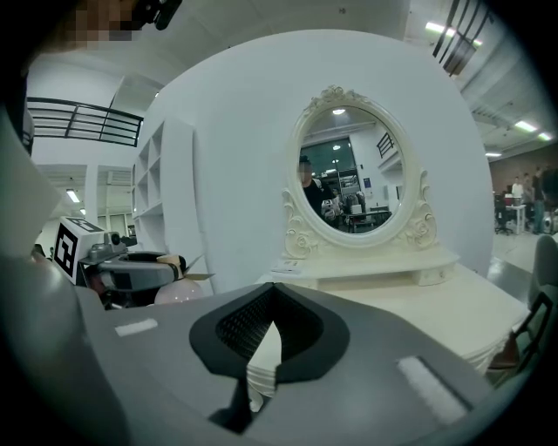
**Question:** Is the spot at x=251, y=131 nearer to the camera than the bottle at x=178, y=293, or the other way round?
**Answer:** the bottle at x=178, y=293

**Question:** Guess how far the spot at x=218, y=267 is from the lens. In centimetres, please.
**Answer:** about 83.5 centimetres

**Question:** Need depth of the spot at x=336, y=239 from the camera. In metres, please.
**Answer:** about 0.493 metres

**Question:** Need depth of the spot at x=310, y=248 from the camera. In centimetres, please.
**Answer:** about 54.3 centimetres

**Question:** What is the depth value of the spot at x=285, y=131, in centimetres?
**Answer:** about 55.6 centimetres

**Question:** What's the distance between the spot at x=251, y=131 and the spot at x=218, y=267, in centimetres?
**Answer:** about 87.6 centimetres

